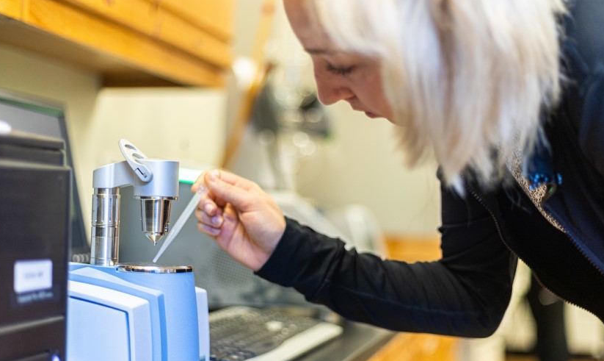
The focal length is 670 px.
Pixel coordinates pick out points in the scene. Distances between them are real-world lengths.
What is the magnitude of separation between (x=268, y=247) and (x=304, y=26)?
1.33 ft

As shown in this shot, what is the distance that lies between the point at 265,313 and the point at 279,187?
902mm

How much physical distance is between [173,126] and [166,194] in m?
1.40

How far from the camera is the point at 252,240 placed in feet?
3.41

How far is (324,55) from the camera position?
0.73 metres

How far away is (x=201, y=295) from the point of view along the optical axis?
92 cm

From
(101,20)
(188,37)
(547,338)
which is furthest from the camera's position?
(547,338)

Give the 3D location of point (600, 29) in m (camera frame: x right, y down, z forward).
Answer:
(0.30, -0.15, 0.68)

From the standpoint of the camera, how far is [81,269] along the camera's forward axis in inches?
32.6

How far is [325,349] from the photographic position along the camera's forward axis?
49.5 inches

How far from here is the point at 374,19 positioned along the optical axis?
0.61 metres

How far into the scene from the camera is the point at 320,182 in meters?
3.41

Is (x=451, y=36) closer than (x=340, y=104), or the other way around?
(x=451, y=36)

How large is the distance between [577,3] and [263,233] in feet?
1.75

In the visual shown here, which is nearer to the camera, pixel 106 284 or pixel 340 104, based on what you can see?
pixel 106 284

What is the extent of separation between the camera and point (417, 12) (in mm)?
615

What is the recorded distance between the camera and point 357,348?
4.18 feet

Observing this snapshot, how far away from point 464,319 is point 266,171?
1255 mm

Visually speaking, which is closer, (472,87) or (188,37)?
(472,87)

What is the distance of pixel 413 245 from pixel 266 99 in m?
1.19

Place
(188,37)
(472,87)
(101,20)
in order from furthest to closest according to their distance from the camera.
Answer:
(188,37), (101,20), (472,87)

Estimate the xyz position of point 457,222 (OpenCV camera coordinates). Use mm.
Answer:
(256, 69, 1111)

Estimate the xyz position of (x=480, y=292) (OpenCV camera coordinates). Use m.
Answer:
(0.29, 0.18, 1.11)
